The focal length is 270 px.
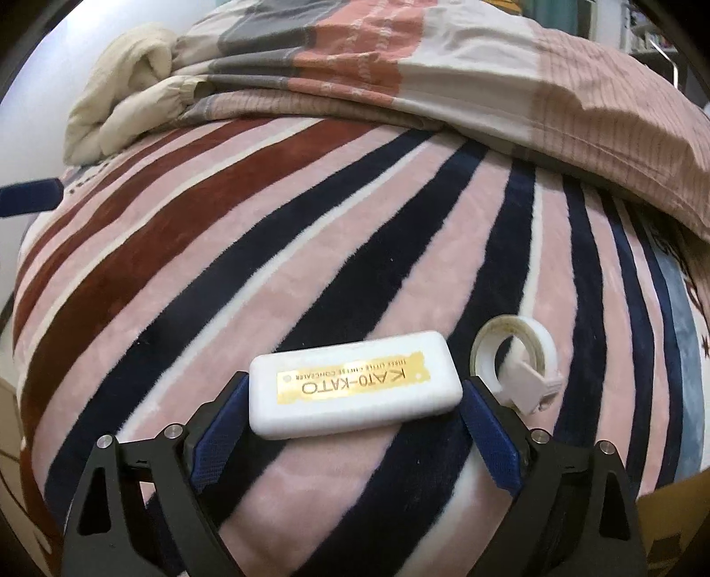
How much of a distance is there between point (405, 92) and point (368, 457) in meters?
0.36

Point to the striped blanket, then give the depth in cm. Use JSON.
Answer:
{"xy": [275, 248], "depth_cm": 15.9}

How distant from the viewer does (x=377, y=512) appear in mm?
81

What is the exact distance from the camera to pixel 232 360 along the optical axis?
117mm

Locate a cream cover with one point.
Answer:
[129, 111]

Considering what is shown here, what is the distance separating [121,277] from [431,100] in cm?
35.7

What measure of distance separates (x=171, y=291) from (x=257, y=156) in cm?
17.6

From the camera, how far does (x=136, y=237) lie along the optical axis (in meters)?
0.17

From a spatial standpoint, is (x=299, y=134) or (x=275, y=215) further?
(x=299, y=134)

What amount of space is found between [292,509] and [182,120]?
1.839 feet

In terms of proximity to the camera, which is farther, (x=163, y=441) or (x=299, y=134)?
(x=299, y=134)

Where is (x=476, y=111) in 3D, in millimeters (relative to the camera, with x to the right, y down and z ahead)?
(141, -219, 233)

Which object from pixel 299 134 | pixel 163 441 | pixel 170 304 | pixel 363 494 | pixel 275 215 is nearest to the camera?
pixel 163 441

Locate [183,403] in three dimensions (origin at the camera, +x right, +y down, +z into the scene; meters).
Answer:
(-0.079, 0.047, 0.103)

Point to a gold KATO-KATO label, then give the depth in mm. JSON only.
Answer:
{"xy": [355, 385], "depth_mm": 99}

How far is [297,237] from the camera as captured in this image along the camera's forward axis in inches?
6.52

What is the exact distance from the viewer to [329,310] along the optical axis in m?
0.13

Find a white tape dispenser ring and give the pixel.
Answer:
(514, 360)

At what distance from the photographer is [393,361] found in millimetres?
105

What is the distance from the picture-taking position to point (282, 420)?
0.298ft

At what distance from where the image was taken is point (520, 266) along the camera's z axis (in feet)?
0.51
